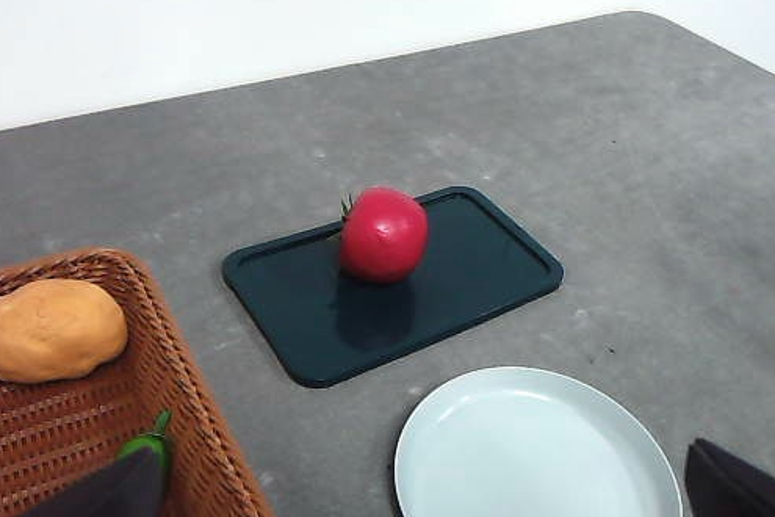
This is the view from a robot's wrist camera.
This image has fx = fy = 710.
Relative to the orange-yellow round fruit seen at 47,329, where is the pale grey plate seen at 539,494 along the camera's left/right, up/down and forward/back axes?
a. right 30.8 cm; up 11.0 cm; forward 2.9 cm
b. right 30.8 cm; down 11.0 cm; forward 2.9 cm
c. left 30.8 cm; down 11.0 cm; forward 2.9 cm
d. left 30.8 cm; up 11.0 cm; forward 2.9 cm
b.
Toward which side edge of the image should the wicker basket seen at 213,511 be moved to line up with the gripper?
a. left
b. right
b.
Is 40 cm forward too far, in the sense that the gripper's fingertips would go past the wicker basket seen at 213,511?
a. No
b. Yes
b.
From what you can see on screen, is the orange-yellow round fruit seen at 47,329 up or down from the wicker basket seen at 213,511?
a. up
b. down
a.
